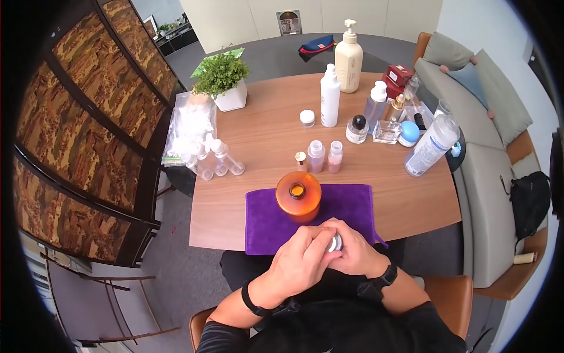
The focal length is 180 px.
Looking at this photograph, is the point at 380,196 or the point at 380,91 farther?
the point at 380,196

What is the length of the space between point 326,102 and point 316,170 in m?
0.160

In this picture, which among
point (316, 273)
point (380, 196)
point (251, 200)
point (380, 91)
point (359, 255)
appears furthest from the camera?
point (251, 200)

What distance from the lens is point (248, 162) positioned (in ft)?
1.531

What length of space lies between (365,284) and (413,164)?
0.950ft

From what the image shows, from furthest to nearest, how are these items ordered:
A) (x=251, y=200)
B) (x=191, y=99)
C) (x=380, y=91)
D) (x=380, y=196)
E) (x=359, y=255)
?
(x=191, y=99), (x=251, y=200), (x=380, y=196), (x=380, y=91), (x=359, y=255)

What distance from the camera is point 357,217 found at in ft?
1.209

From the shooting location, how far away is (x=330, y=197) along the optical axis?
0.395m

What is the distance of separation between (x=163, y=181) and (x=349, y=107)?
52.36 inches

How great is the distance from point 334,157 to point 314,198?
0.131m

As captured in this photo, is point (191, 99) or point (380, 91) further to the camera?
point (191, 99)

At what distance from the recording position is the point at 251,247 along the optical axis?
0.375 metres

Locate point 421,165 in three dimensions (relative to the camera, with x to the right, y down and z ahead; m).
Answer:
(0.303, -0.020, 0.331)

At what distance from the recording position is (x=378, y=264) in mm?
273

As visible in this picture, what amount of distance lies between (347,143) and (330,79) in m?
0.175

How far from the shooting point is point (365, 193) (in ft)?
1.258

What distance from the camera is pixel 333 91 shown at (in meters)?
0.363

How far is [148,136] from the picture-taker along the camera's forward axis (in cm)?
103.1

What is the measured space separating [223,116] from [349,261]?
55.7 centimetres

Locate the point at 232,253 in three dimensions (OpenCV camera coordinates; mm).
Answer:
(-168, 237, 481)

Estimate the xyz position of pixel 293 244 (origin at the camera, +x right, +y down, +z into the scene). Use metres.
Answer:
(0.006, 0.102, 0.249)

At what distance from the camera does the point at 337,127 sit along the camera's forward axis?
0.472m
